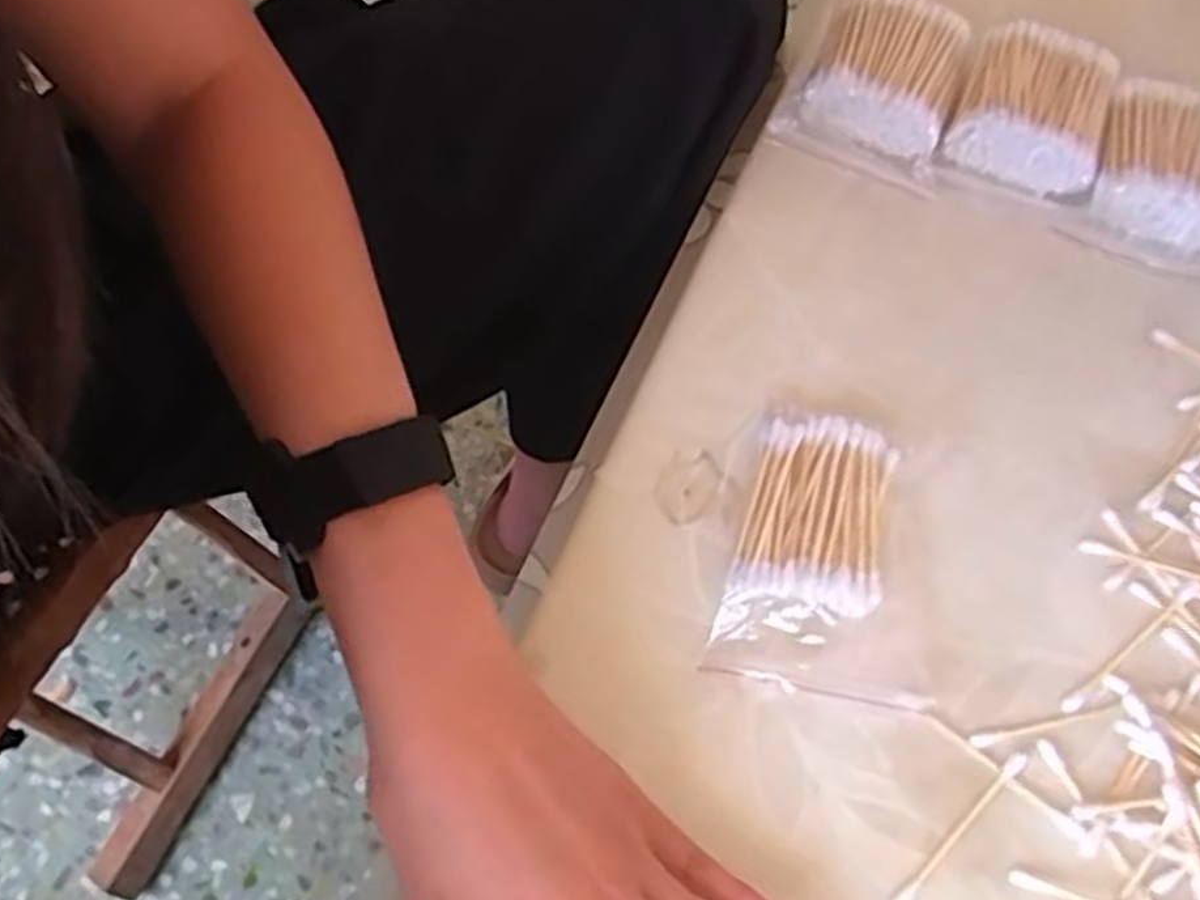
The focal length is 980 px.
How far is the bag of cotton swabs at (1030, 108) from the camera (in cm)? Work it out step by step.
Endpoints: (1060, 30), (1005, 185)
Physical span ~ 7.2 cm
Span in the image = sqrt((1060 - 1005)**2 + (185 - 30)**2) = 164 px
Depth = focal length * physical span / span in the image = 980 * 7.2 / 164 = 43.0 cm
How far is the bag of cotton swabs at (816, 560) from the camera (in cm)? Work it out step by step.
Endpoints: (816, 412), (816, 693)
Physical span ~ 10.0 cm
Span in the image = 693 - 412 = 281 px
Depth = focal length * physical span / span in the image = 980 * 10.0 / 281 = 34.9 cm
